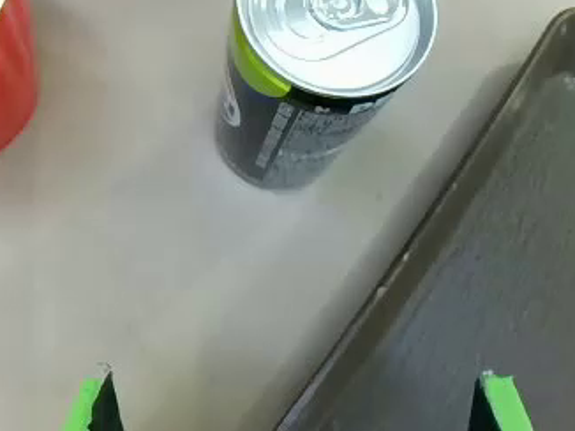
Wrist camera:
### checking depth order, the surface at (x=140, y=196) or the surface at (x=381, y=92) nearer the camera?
The surface at (x=381, y=92) is nearer the lens.

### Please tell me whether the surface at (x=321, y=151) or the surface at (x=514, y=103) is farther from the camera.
That's the surface at (x=514, y=103).

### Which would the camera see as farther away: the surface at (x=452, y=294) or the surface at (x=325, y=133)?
The surface at (x=452, y=294) is more distant.

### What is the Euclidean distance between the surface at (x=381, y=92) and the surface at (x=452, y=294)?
About 132 millimetres, straight-line.

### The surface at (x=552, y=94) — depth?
Looks like 284 millimetres.

